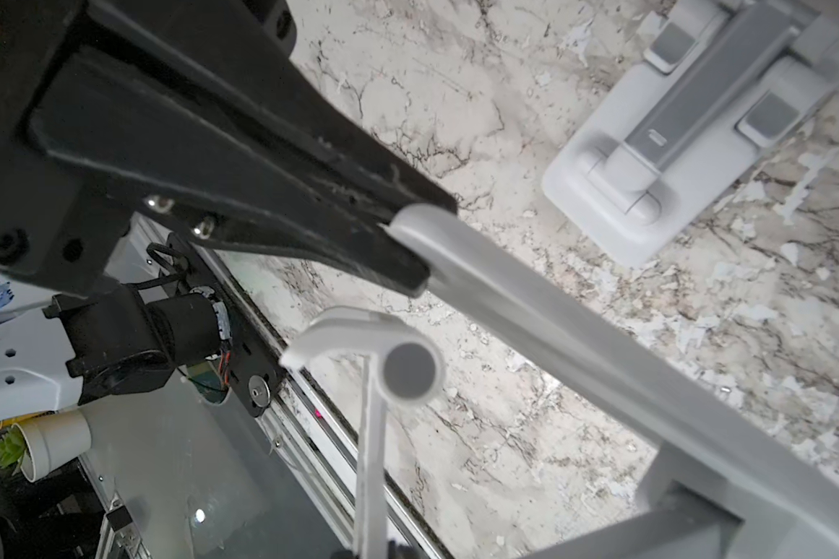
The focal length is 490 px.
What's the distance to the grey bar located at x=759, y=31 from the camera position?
Approximately 0.188 meters

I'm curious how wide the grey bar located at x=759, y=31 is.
Approximately 0.021 meters

